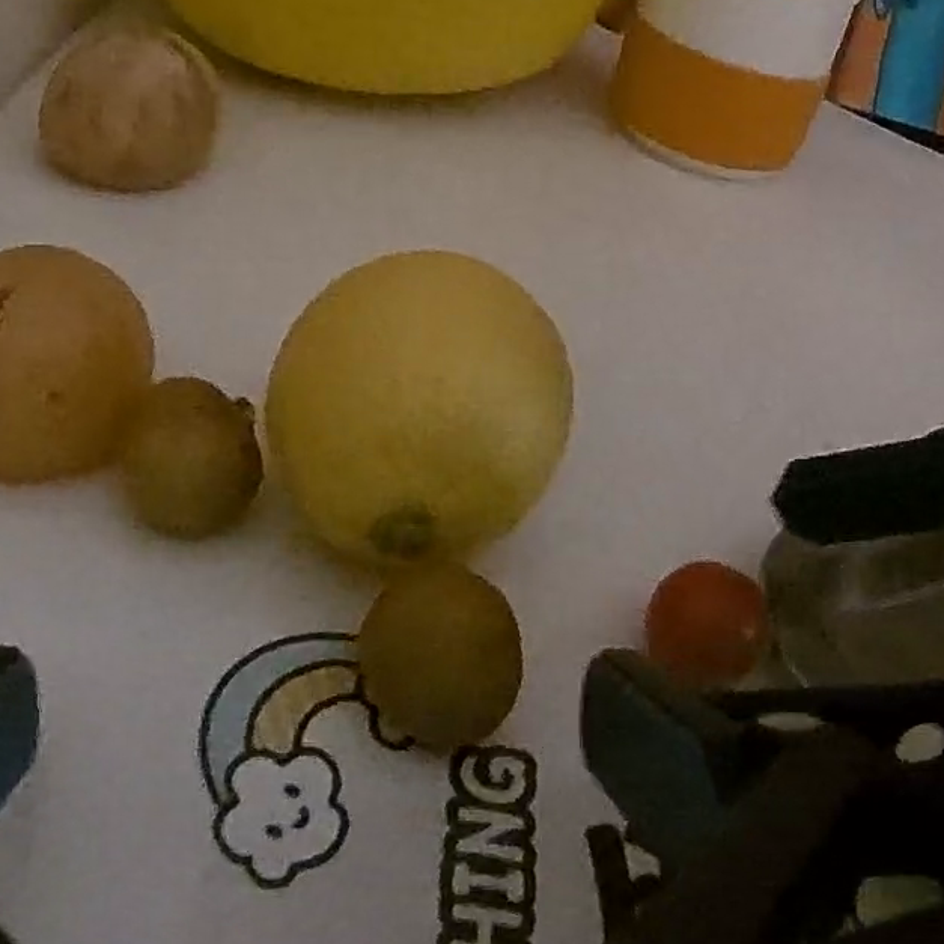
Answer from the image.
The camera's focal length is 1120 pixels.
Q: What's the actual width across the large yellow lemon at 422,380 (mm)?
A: 56 millimeters
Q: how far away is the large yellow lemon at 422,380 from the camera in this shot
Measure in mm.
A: 183 millimeters
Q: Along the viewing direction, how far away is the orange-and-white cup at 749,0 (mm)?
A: 341 millimeters
